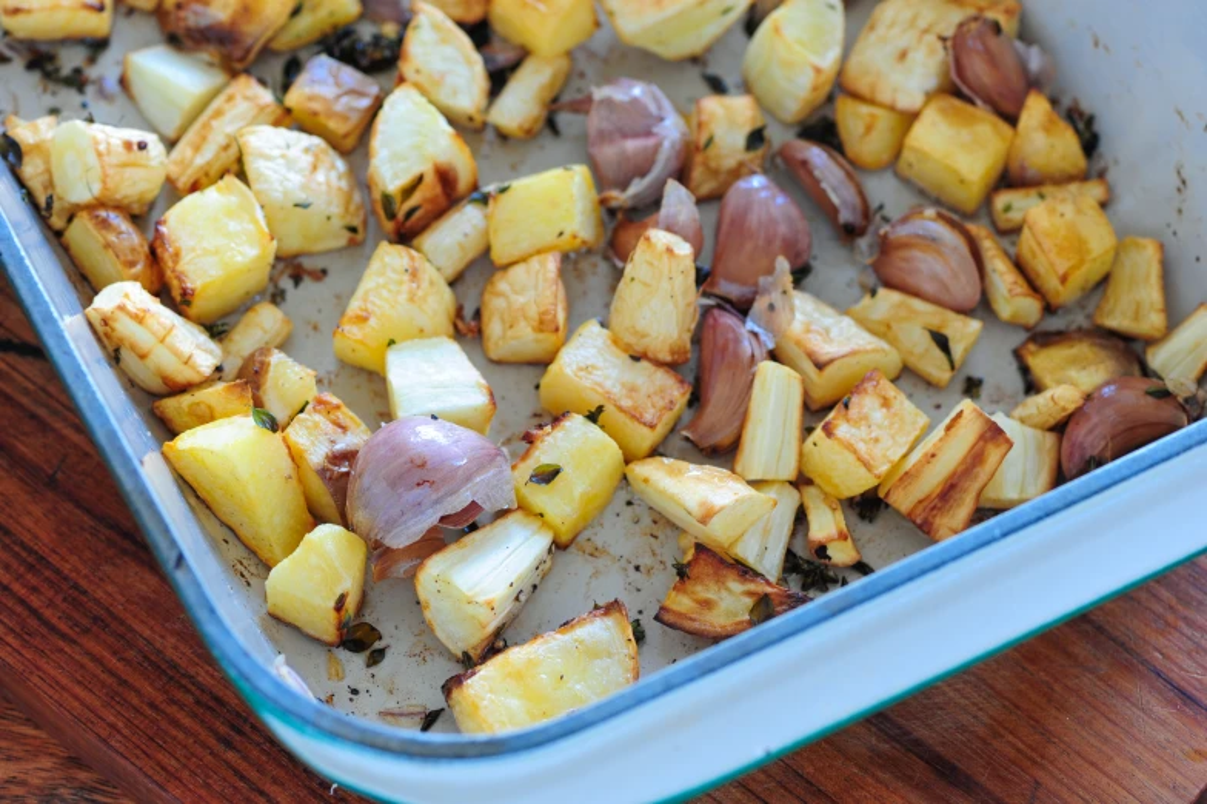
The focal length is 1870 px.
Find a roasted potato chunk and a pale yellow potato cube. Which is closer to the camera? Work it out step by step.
Roasted potato chunk: at (542, 663), depth: about 34.5 cm
Pale yellow potato cube: at (615, 390), depth: about 38.1 cm
Depths: 34.5 < 38.1
Closer: roasted potato chunk
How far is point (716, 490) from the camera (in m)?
0.364
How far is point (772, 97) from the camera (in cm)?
42.4
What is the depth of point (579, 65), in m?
0.433
